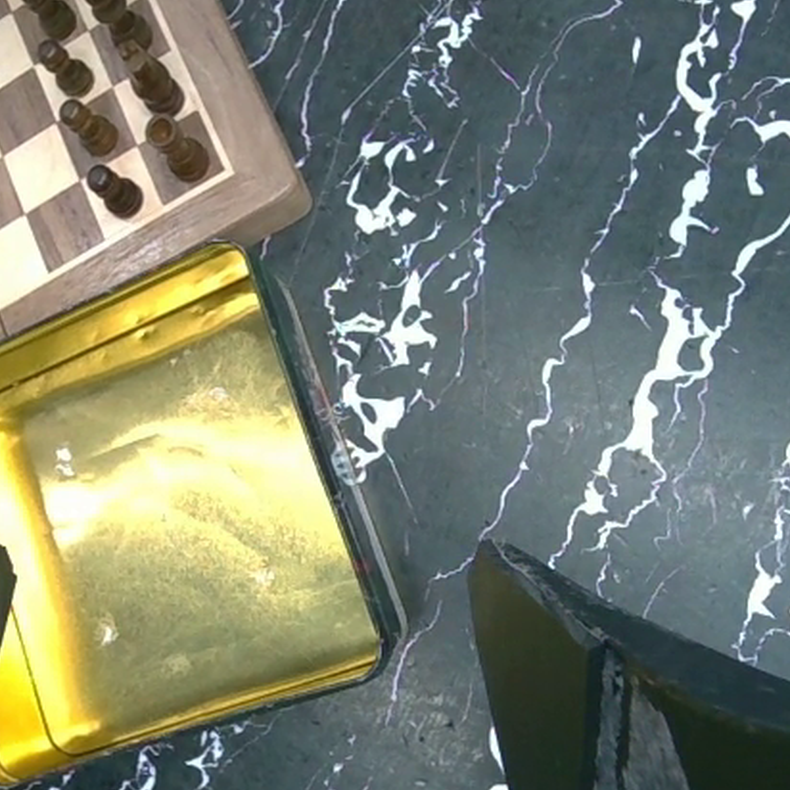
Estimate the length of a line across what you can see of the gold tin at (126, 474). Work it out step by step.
True size: about 18.0 cm
Endpoints: (78, 310), (200, 724)
Size in the image = sqrt((200 - 78)^2 + (724 - 310)^2) = 432 px
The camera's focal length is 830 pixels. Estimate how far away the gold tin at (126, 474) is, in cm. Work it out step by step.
Distance from the camera = focal length * true size / size in the image = 830 * 18.0 / 432 = 34.6 cm
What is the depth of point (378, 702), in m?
0.334
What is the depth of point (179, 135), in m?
0.320
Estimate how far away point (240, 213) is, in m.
0.339
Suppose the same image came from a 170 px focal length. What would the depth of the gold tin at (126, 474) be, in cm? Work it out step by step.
Distance from the camera = focal length * true size / size in the image = 170 * 18.0 / 432 = 7.1 cm
